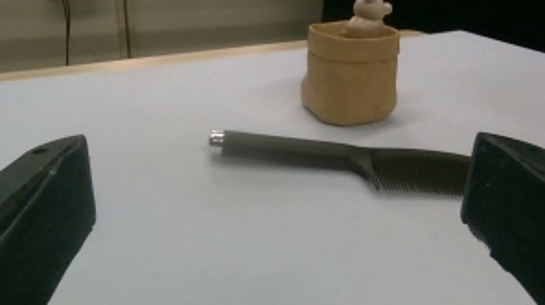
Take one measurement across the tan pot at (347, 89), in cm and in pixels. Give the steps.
Real size ≈ 7.3 cm
Edges: (308, 72), (395, 75)
Apparent size = √((395 − 308)² + (75 − 72)²) = 87 px
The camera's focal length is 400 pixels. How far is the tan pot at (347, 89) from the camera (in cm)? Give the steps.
Distance = focal length × real size ÷ apparent size = 400 × 7.3 ÷ 87 = 33.6 cm
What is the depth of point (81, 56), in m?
1.440
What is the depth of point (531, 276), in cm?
7.4
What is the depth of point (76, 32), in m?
1.397
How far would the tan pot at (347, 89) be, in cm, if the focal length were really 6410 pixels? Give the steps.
Distance = focal length × real size ÷ apparent size = 6410 × 7.3 ÷ 87 = 537.9 cm
